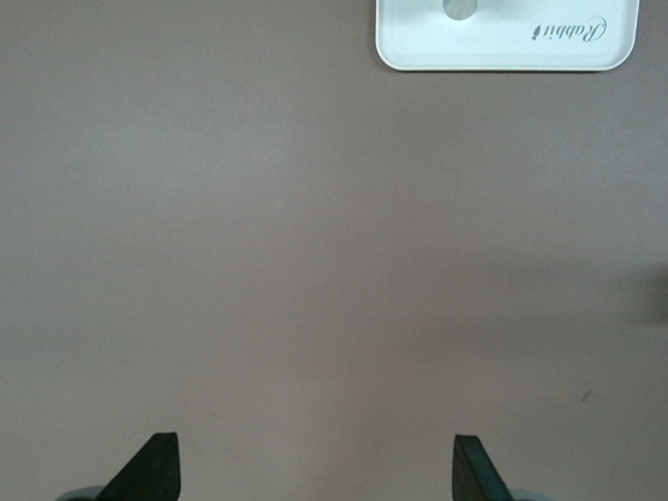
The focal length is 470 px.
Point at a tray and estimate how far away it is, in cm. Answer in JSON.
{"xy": [510, 48], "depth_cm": 56.2}
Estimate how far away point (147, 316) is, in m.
0.64
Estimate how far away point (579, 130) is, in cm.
58.0
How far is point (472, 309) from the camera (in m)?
0.63
